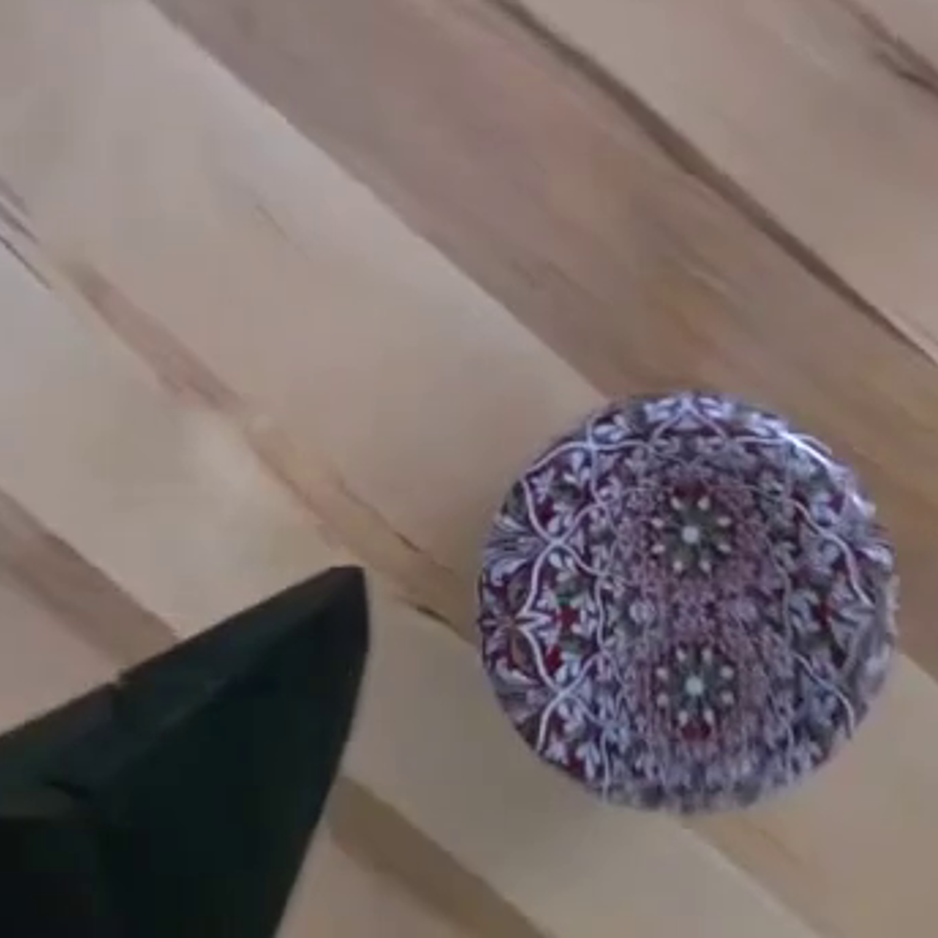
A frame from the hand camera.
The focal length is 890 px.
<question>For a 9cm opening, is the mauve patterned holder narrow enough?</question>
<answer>yes</answer>
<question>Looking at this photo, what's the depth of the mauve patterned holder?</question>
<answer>around 12.4cm</answer>
